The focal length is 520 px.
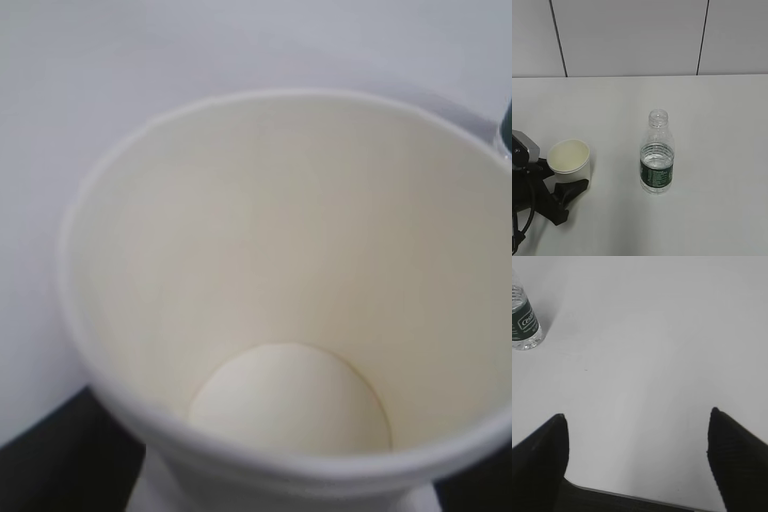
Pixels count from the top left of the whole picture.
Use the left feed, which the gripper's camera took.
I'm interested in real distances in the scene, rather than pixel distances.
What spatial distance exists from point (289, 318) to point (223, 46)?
0.199 meters

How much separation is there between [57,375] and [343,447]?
0.266 ft

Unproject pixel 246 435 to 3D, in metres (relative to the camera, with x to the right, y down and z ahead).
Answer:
(-0.002, 0.047, 0.141)

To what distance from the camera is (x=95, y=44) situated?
289mm

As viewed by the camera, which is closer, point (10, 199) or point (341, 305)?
point (341, 305)

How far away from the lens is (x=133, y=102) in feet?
0.821

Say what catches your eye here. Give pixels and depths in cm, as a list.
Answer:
- cup [315,298]: 14.1 cm

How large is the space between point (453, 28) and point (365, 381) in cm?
26.0

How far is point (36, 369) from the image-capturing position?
15.2cm

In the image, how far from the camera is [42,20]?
308 millimetres

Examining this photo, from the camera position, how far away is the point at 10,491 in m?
0.069

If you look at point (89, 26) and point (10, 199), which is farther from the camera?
point (89, 26)

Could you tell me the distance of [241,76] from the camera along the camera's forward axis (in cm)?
27.0

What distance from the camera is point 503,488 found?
7.9 cm

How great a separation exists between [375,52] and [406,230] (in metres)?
0.213

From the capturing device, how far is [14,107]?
245 millimetres

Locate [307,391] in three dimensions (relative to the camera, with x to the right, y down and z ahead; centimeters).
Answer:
(1.5, 3.8, 14.8)
